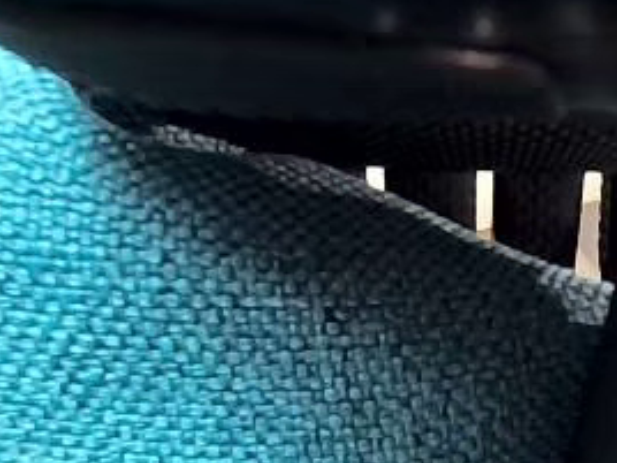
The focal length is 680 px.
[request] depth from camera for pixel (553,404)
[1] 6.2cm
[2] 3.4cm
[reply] [1]
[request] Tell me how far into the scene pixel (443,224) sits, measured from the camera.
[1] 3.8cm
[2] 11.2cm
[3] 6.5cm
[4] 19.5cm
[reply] [3]
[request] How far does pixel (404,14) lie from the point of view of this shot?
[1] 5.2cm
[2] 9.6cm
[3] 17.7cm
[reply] [1]
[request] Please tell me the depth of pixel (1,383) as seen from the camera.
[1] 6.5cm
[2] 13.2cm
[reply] [1]
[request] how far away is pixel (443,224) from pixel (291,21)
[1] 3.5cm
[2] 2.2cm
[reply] [2]
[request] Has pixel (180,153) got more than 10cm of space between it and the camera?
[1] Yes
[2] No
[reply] [2]
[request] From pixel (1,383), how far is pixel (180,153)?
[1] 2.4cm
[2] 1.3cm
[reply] [1]
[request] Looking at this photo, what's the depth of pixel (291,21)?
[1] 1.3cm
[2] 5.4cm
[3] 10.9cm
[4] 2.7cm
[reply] [2]
